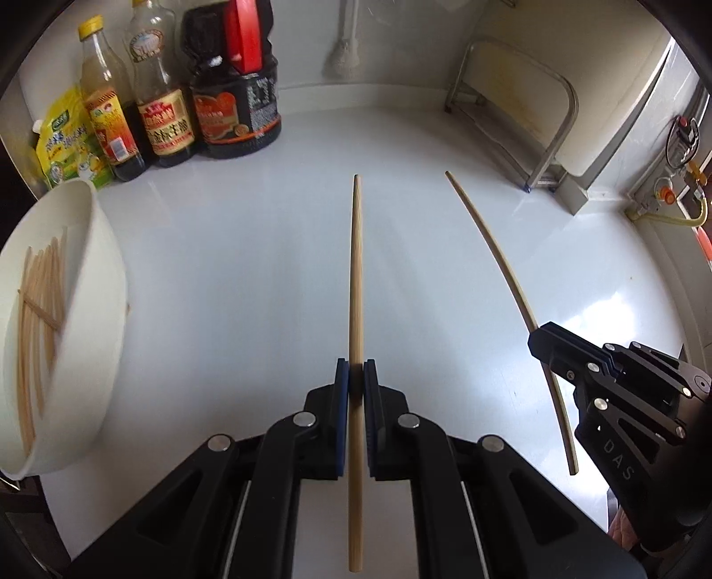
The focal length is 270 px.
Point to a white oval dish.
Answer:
(105, 312)

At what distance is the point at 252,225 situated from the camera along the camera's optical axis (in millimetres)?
221

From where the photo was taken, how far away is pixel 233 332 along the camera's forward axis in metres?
0.178

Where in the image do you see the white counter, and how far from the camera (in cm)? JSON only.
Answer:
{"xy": [232, 267], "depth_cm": 20.1}

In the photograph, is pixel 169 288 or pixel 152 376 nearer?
pixel 152 376

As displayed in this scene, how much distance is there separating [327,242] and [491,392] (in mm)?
176

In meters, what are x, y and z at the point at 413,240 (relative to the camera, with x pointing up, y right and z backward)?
(0.050, 0.050, -0.229)

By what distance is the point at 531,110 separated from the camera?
22.8cm

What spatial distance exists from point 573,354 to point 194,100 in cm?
38.0

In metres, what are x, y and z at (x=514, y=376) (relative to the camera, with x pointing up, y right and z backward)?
(-0.061, 0.126, -0.183)

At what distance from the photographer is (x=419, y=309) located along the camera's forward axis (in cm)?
20.1

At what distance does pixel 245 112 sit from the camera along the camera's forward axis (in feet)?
0.709

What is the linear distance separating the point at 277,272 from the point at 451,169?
0.772 feet

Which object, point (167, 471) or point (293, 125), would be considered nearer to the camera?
point (167, 471)

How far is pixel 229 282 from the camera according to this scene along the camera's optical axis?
0.195 meters

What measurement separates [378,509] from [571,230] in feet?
1.261

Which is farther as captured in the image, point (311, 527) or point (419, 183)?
point (419, 183)

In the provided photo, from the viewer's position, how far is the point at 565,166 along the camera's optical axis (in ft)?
0.738

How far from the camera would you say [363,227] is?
0.230m
